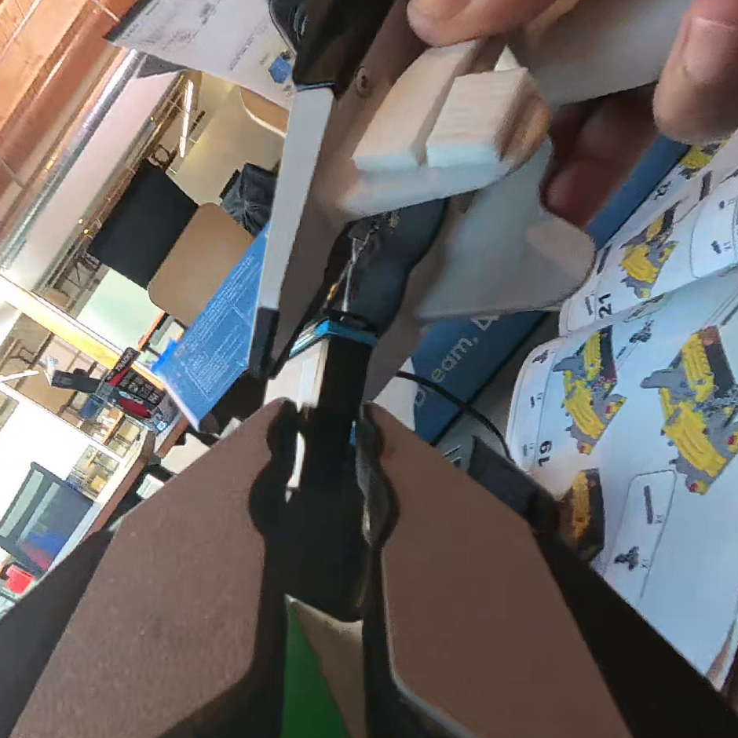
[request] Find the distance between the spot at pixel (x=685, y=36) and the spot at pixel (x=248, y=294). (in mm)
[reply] approx. 257 millimetres
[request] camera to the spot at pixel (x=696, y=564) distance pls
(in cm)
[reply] approx. 19.1 centimetres
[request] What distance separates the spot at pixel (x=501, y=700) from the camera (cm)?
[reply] approx. 6.6 centimetres
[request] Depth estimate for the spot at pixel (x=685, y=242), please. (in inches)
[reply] approx. 11.8 inches
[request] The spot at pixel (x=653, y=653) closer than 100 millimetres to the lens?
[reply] yes
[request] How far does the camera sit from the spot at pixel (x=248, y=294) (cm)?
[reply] approx. 36.6 centimetres
